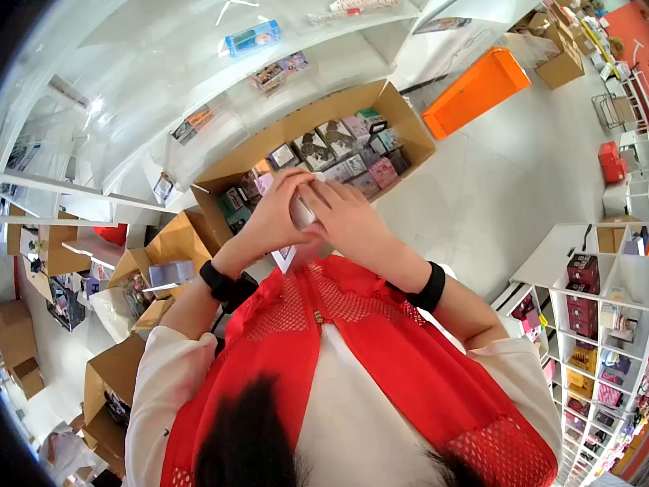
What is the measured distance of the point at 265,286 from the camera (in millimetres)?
419

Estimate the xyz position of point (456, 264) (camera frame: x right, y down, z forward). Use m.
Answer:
(0.814, 0.132, 1.394)

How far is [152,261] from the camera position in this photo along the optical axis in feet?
3.123

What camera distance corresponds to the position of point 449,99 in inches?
42.26

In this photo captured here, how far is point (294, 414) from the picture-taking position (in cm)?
16.5

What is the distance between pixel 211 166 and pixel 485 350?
0.885m

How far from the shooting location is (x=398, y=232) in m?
1.392

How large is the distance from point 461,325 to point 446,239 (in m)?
1.230

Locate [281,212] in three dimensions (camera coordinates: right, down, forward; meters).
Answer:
(-0.058, -0.041, 0.329)

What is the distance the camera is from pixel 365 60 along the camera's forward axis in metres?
0.842

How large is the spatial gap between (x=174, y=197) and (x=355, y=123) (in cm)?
79.1

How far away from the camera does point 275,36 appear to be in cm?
46.3

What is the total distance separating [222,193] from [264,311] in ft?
2.312

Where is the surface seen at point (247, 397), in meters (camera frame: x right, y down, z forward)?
(-0.069, 0.130, 0.177)

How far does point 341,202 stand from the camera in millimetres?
319

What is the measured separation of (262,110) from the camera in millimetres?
832
